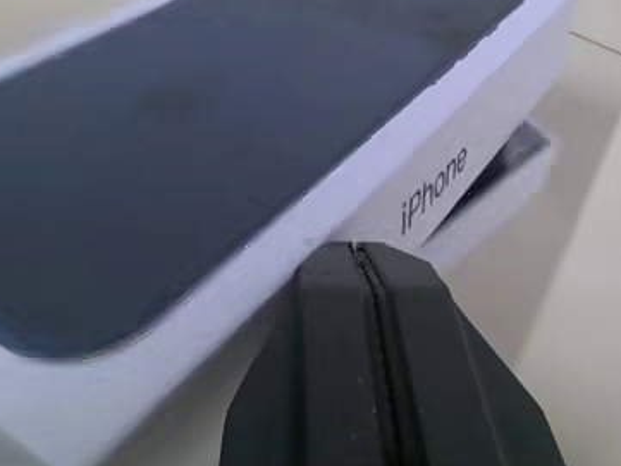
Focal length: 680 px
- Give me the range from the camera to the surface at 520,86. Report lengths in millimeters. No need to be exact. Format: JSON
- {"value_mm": 150}
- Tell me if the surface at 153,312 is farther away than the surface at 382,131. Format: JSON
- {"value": false}
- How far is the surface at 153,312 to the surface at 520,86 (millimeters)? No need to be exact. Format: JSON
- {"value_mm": 101}
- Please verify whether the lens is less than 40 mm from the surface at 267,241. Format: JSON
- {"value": false}
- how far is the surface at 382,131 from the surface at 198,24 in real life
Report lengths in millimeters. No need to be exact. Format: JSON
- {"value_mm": 62}
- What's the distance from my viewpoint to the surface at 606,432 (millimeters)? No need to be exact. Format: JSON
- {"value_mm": 135}
